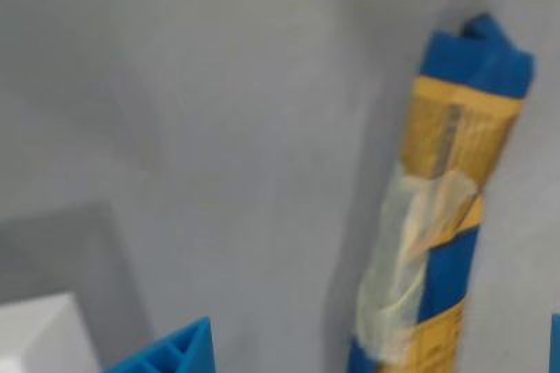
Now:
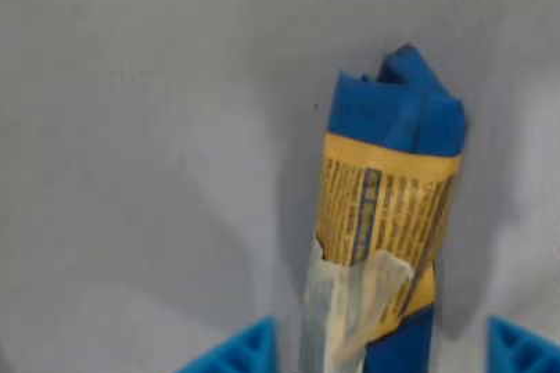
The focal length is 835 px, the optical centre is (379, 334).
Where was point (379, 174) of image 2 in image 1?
[461, 108]
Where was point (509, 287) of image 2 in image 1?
[538, 220]
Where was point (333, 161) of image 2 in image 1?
[423, 98]
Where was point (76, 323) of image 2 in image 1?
[182, 221]
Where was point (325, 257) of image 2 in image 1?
[409, 172]
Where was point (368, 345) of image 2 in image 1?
[430, 249]
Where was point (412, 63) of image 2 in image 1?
[490, 27]
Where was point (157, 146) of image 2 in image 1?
[269, 77]
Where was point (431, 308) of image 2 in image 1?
[477, 229]
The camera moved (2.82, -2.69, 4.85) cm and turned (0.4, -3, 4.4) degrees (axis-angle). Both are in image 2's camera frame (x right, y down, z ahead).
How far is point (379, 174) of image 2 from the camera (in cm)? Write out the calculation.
Match in image 1: (461, 108)
Lens distortion: small
With the camera's turn undone = (461, 108) rotated by (-0.4, 3, -4.4) degrees = (488, 106)
Disparity in x = 488 - 379 = 109 px
Pixels from centre = 488 - 379 = 109 px
Depth = (focal length × move right - pixels from centre × move ahead) / disparity = (835 × 2.82 - 109 × 4.85) / 109 = (2354.7 - 528.65) / 109 = 1826.05 / 109 = 16.8 cm
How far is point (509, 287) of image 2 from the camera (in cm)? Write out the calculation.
Match in image 1: (538, 220)
Lens distortion: small
With the camera's turn undone = (538, 220) rotated by (-0.4, 3, -4.4) degrees = (574, 211)
Disparity in y = 211 - 287 = -76 px
Pixels from centre = 211 - 334 = -123 px
Depth = (focal length × move down - pixels from centre × move ahead) / disparity = (835 × (-2.69) - (-123) × 4.85) / (-76) = (-2246.15 - (-596.55)) / (-76) = -1649.6 / (-76) = 21.7 cm
